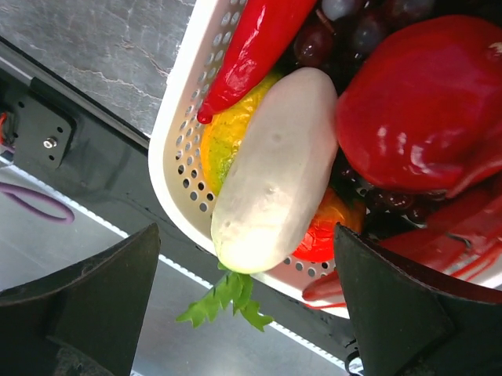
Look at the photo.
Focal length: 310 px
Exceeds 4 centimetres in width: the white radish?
yes

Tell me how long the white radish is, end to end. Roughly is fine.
approx. 12 centimetres

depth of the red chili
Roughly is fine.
approx. 15 centimetres

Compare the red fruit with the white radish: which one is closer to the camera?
the red fruit

